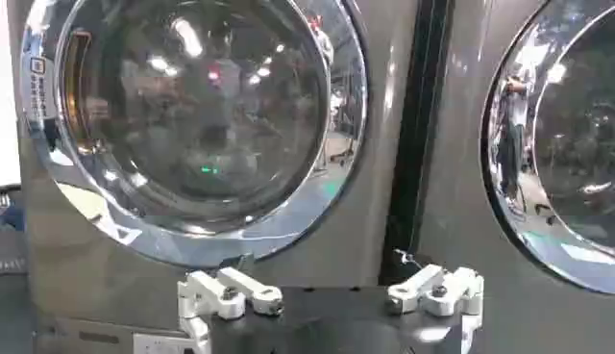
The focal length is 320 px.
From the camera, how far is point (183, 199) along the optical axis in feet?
2.061

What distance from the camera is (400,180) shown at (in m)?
0.612

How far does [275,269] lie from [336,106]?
13.22 inches

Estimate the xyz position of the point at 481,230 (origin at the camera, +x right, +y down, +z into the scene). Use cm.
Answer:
(32.9, 9.1, 60.8)

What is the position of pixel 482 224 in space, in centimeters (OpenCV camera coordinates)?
(32.9, 7.9, 60.6)

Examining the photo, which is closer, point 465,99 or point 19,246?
point 465,99

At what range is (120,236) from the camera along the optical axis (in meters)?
0.581

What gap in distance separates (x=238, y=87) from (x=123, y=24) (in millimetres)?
222

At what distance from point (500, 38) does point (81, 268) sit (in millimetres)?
866

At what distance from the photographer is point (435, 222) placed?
607 mm

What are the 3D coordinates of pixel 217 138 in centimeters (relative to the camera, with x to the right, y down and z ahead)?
(-17.7, -8.5, 60.3)

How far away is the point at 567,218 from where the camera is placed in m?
0.600

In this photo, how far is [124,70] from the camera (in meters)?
0.580

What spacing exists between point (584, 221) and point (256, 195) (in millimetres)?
632

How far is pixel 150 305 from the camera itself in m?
0.607

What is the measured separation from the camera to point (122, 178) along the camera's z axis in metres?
0.603

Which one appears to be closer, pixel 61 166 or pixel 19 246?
pixel 61 166

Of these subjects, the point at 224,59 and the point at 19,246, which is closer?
the point at 224,59

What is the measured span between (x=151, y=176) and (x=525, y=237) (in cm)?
72.8

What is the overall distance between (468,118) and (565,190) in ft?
0.800

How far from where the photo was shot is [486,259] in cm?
62.0
